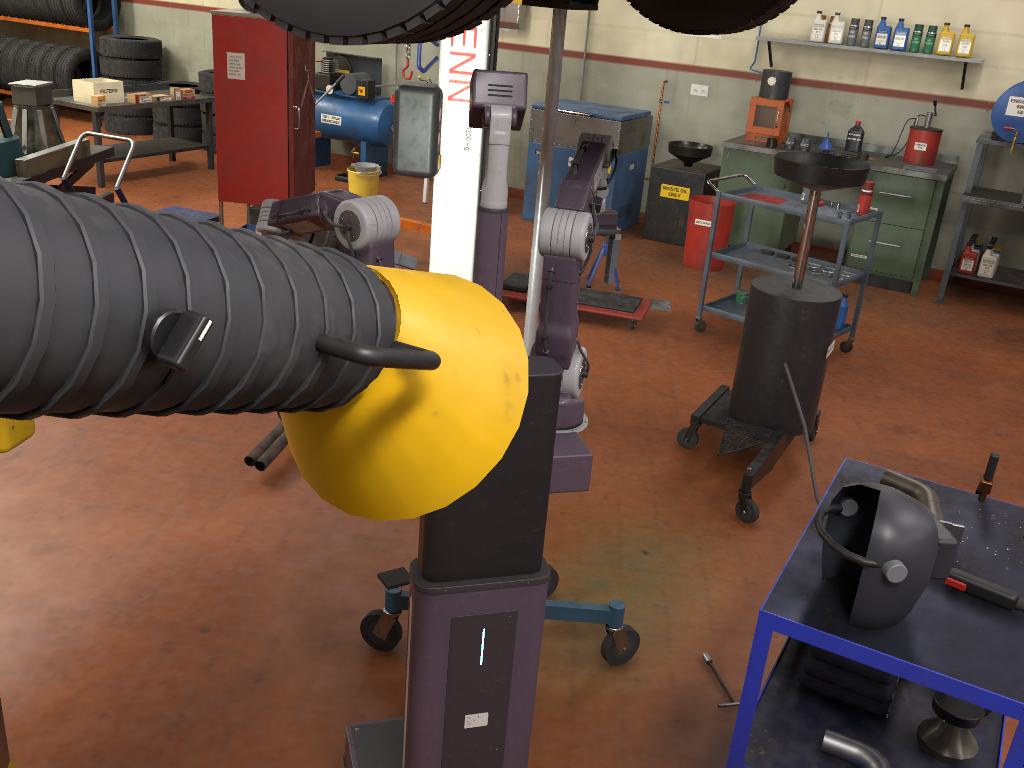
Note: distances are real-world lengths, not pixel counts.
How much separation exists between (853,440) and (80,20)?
9356 millimetres

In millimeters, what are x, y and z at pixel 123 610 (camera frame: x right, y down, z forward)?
(-1207, 703, 3036)

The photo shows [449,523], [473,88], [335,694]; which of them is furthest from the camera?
[335,694]

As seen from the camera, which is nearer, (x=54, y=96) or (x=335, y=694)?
(x=335, y=694)

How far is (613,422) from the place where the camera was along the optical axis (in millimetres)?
4627

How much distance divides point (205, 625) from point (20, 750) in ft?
2.070

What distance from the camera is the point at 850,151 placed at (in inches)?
291.08

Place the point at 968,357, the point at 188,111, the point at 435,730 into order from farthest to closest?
the point at 188,111, the point at 968,357, the point at 435,730

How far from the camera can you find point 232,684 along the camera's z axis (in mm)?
2769

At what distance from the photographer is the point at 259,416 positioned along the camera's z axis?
14.373 feet

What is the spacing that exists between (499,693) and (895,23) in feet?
22.272

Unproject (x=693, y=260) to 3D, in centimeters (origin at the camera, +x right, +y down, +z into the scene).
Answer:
(134.6, -91.6, 725.0)

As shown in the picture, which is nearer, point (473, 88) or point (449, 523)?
point (473, 88)

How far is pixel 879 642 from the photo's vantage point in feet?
5.827

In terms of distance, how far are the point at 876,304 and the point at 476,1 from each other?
6.038 metres

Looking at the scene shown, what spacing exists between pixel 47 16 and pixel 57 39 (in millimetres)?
899

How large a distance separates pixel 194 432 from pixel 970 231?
5.875 m

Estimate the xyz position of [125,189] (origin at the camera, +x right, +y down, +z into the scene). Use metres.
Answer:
(-3.229, -1.625, 8.169)

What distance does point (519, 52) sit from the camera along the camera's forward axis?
8640 millimetres

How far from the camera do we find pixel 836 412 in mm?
4957

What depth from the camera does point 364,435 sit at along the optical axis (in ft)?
2.937

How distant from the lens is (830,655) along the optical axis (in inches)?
86.09

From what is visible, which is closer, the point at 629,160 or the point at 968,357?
the point at 968,357
